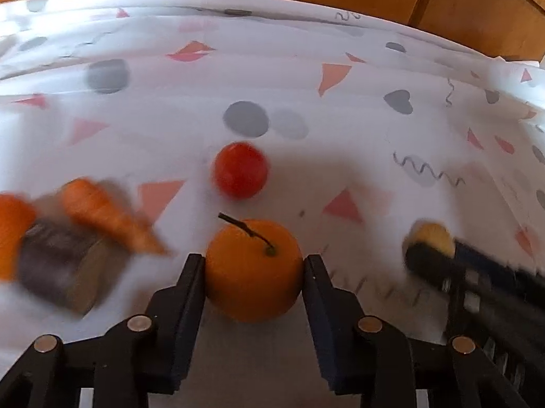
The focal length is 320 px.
Would a 40 millimeters slot accommodate the red tomato widthwise?
yes
How far would I have to move to get from the carrot at [86, 201] to the red tomato at [239, 169] in a straight line? A rough figure will do. Tell me briefly.
The Euclidean distance from the carrot at [86, 201] to the red tomato at [239, 169] measures 74 millimeters.
So how far away from us is the carrot in this picture? A rough figure will do. Tell me briefly.
The estimated depth of the carrot from the camera is 128 millimeters.
